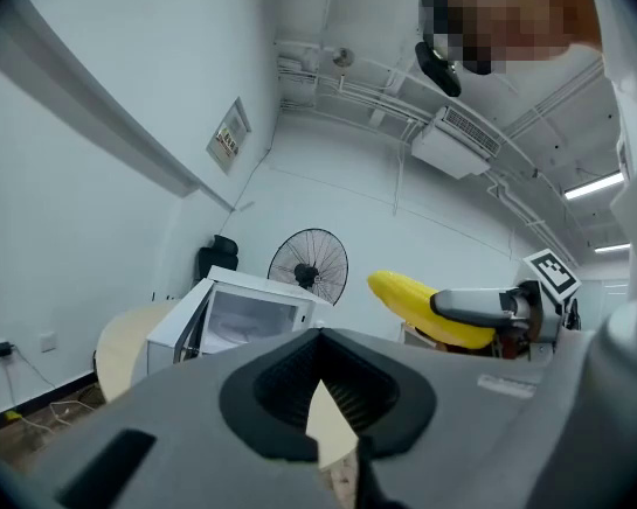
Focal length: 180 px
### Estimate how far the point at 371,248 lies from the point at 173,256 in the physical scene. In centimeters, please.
Around 194 cm.

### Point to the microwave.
242,309

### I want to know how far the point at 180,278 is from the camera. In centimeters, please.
It's about 127 cm away.

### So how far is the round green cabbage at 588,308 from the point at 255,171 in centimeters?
This image doesn't seem to have a round green cabbage in it.

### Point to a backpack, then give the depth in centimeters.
I don't see any backpack in this image.

